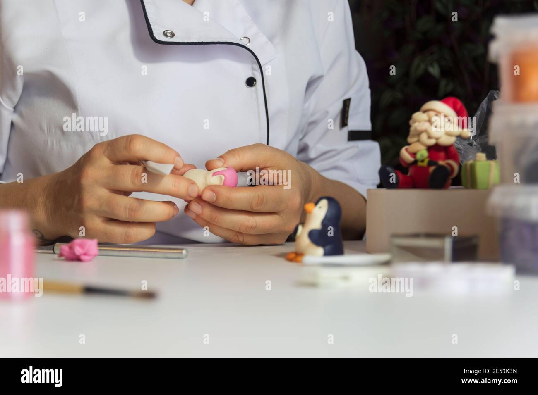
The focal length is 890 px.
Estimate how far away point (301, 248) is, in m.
0.741
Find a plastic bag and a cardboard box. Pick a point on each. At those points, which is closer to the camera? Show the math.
Plastic bag: at (478, 132), depth ~ 90.1 cm
Cardboard box: at (430, 216), depth ~ 74.8 cm
Compare the depths: 74.8 < 90.1
Closer to the camera: cardboard box
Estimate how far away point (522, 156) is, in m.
0.637
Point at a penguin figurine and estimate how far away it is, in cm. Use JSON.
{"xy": [319, 231], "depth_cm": 72.6}
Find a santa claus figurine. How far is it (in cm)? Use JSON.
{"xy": [430, 146], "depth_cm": 78.7}
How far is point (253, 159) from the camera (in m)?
0.804
